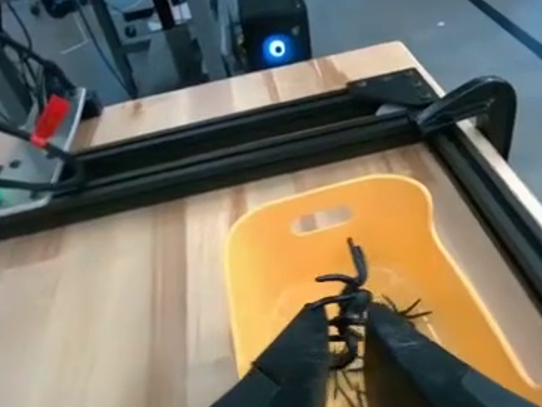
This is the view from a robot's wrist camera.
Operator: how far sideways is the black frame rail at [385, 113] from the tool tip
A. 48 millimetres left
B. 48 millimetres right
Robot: B
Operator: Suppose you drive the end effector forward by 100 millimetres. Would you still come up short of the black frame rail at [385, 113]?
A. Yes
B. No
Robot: A
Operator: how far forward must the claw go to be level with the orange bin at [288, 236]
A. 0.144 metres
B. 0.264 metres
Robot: A
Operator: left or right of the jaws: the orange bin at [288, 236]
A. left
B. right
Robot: A
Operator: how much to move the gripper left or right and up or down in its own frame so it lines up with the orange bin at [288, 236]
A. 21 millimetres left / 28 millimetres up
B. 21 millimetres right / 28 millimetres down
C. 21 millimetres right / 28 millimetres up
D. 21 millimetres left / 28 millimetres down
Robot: D
